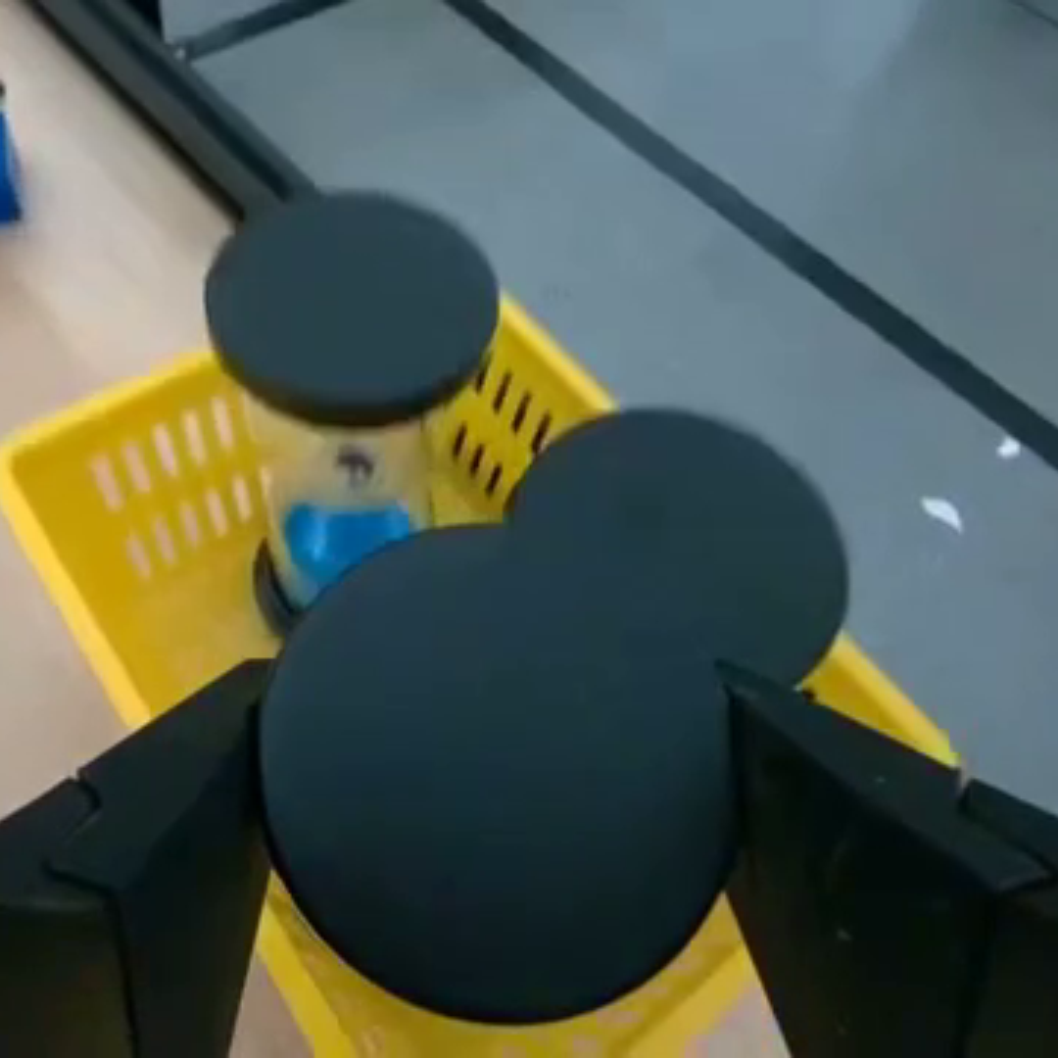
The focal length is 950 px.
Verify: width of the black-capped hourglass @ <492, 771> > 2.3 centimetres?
yep

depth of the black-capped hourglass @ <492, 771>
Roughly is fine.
That's 0.09 metres.

